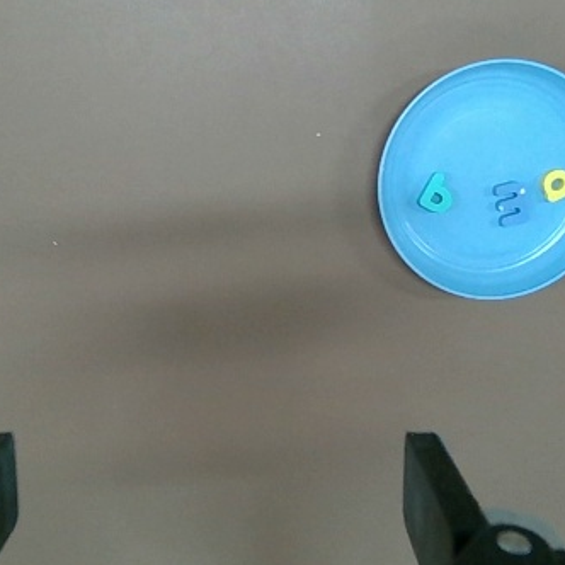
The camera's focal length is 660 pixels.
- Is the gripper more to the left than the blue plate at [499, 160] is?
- Yes
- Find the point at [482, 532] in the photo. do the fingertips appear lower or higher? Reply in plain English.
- The fingertips are higher in the photo.
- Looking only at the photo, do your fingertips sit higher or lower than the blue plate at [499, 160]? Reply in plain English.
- In the photo, the fingertips appear lower than the blue plate at [499, 160].
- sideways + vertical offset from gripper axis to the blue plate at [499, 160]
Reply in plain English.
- Aligning the claw with the blue plate at [499, 160] in the gripper's frame takes 21.4 centimetres to the right and 5.9 centimetres up.
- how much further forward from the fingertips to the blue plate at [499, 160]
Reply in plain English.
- Moving straight along its axis, the tool tip reaches the level of the blue plate at [499, 160] after 39.0 centimetres.
